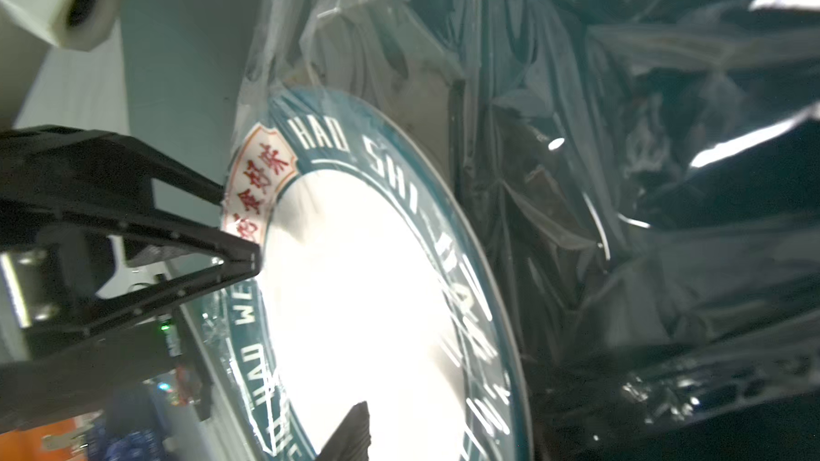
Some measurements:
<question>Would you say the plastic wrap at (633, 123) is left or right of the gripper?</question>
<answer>Right.</answer>
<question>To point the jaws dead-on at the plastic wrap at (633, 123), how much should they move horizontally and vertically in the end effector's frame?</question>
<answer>Right by 40 millimetres; up by 81 millimetres.</answer>
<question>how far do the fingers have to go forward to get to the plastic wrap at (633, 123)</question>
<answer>Roughly 11 millimetres.</answer>
